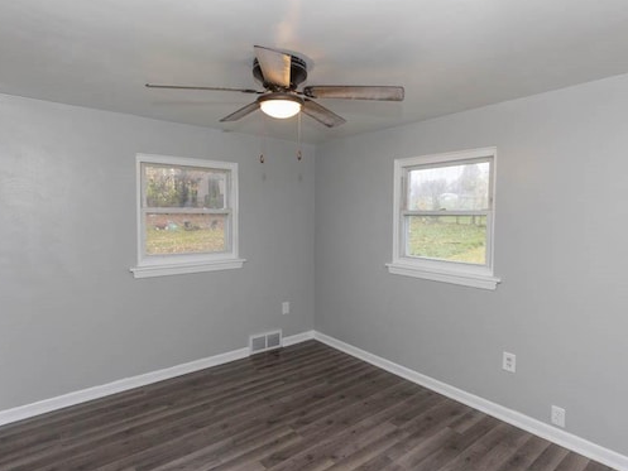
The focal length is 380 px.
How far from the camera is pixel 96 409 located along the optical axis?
303cm

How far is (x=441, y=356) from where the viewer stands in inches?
129

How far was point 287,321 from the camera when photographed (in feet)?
14.6

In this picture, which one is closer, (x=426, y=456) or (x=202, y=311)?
(x=426, y=456)

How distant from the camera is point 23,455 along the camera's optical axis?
248 cm

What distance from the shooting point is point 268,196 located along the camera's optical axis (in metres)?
4.20

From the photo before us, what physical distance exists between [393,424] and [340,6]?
107 inches

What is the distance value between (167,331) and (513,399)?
9.81 ft

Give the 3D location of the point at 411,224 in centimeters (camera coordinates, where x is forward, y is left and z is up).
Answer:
(365, -96, 11)

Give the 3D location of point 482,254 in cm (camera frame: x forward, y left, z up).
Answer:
(305, -138, -16)

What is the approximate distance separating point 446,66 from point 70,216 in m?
2.97

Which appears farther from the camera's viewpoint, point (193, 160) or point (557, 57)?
point (193, 160)

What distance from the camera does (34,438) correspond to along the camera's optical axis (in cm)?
266

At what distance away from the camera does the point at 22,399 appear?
9.55 ft

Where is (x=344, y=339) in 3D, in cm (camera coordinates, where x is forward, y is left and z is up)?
(426, -35, -117)

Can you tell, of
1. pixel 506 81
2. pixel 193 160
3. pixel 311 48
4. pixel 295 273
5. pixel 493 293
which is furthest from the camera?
pixel 295 273

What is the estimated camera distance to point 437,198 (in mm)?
3397

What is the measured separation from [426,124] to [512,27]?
164 centimetres

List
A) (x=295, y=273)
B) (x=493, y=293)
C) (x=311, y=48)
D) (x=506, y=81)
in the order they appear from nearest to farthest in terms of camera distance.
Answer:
(x=311, y=48) < (x=506, y=81) < (x=493, y=293) < (x=295, y=273)

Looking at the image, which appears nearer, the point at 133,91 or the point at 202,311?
the point at 133,91

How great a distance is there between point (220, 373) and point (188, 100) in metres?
2.50

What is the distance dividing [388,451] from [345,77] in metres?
2.43

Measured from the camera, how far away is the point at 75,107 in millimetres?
3015
